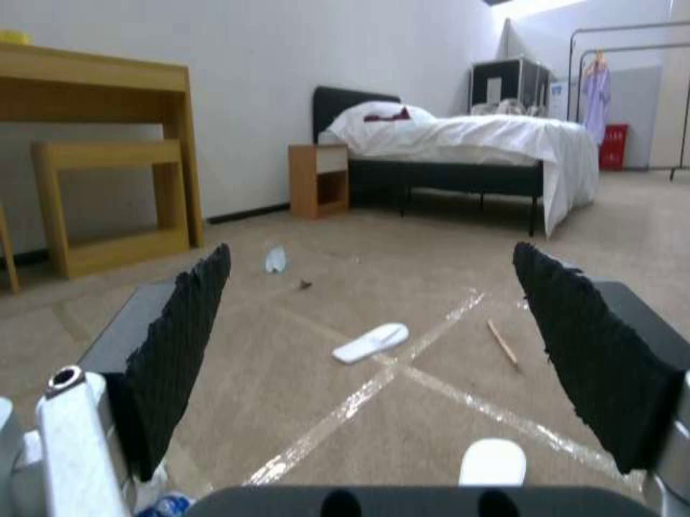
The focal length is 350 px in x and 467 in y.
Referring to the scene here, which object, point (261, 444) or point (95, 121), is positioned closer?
point (261, 444)

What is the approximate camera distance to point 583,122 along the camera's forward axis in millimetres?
4168

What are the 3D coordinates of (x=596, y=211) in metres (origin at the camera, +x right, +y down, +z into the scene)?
(1.975, -0.281, 2.742)

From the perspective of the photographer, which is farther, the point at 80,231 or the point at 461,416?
the point at 80,231

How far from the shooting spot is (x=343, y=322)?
120.4 centimetres

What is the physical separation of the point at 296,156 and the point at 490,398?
87.15 inches

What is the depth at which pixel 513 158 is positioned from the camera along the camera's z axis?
2.140 meters

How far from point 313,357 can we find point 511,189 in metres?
1.732

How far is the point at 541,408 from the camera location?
800 millimetres

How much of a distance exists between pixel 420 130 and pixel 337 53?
1295 millimetres

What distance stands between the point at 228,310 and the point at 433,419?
84.1 centimetres

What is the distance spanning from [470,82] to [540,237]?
4.103 meters

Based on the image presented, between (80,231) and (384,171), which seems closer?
(80,231)

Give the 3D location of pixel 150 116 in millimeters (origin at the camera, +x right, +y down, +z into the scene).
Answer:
(-1172, -639, 2075)

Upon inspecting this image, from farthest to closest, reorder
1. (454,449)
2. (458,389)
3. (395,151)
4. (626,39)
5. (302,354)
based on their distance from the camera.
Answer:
1. (626,39)
2. (395,151)
3. (302,354)
4. (458,389)
5. (454,449)

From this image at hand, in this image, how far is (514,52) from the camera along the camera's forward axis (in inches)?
248.20

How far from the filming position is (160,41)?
88.11 inches

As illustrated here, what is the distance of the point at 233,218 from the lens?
2714 mm

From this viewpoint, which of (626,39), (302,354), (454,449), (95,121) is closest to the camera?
(454,449)

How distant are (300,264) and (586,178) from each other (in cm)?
244.7

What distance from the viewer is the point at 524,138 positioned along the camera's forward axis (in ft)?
6.824

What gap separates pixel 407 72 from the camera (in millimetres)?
4262

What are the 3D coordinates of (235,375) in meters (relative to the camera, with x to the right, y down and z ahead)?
(-0.301, 0.238, 0.943)
